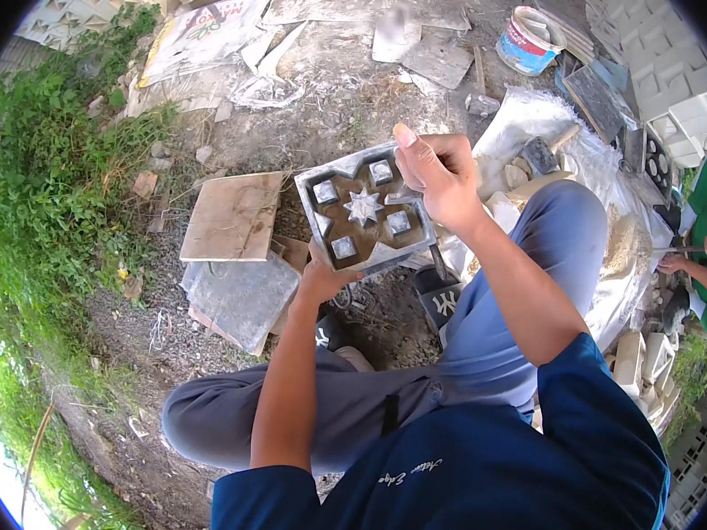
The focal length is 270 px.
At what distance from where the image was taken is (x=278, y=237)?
652 mm

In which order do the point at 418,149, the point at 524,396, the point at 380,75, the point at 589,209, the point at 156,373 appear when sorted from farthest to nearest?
1. the point at 156,373
2. the point at 380,75
3. the point at 524,396
4. the point at 589,209
5. the point at 418,149

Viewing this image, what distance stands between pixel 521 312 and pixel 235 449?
402mm

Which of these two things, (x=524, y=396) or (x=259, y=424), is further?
(x=524, y=396)

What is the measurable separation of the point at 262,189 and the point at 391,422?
590 millimetres

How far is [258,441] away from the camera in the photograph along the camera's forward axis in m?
0.27

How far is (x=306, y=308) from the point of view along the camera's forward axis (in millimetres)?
427

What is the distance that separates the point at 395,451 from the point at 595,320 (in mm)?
830

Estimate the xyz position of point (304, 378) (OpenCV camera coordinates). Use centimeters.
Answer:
(-6.7, 15.3, 34.3)

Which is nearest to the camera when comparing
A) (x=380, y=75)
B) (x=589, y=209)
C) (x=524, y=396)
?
(x=589, y=209)

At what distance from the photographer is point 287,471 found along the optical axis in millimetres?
229

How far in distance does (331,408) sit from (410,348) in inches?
13.06

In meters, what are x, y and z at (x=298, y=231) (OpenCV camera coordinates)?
(-0.140, -0.086, 0.683)

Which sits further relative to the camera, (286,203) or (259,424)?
(286,203)

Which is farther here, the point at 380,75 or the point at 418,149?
the point at 380,75

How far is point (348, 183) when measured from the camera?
0.58 metres

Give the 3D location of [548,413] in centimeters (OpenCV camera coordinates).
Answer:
(21.1, 15.8, 20.4)

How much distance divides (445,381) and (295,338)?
25.8cm

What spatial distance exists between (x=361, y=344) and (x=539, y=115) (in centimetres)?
83.7

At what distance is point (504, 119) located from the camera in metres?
0.58

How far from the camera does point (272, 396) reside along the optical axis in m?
0.31

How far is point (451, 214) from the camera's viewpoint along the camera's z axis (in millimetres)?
230

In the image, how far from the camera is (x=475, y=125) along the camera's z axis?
618 mm
